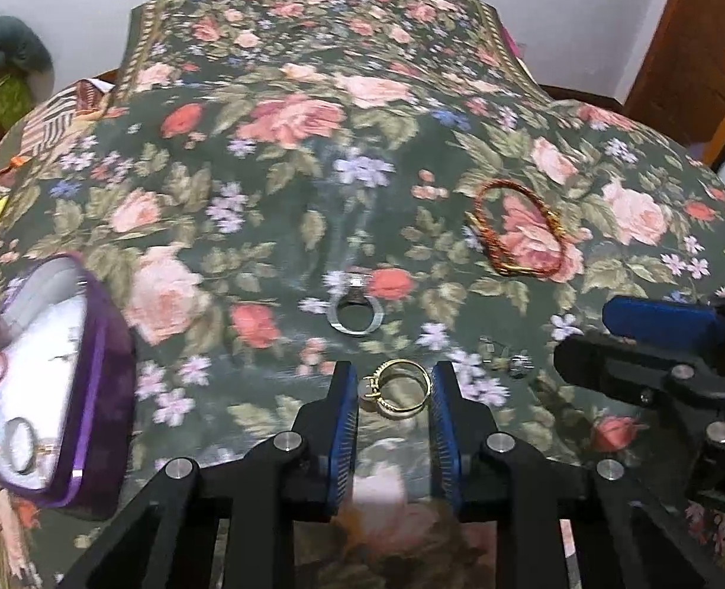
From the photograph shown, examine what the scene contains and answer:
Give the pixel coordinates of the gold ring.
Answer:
(399, 390)

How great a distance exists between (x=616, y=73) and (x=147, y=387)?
250.8 cm

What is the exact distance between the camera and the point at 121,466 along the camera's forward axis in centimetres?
9.7

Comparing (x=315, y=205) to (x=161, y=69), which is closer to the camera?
(x=315, y=205)

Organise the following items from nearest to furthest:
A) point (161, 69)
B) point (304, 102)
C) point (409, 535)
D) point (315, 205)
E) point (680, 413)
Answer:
point (680, 413) → point (409, 535) → point (315, 205) → point (304, 102) → point (161, 69)

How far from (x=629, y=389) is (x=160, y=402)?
6.23 inches

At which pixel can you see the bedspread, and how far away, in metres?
[289,197], 0.175 metres

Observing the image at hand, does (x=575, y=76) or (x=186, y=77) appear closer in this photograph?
(x=186, y=77)

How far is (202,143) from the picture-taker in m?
0.188

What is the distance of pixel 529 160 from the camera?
0.201m

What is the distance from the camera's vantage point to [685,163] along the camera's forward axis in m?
0.189

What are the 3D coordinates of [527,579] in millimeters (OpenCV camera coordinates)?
(25, 46, 40)

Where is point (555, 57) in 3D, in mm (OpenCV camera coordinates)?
(992, -1254, 1419)

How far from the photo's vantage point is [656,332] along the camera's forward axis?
0.359ft

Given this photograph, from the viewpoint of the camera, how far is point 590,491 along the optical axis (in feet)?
0.190

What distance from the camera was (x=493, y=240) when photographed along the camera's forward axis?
0.174 meters

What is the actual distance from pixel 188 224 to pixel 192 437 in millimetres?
108

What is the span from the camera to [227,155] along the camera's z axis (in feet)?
0.596

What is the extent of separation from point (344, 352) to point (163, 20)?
24.14 inches
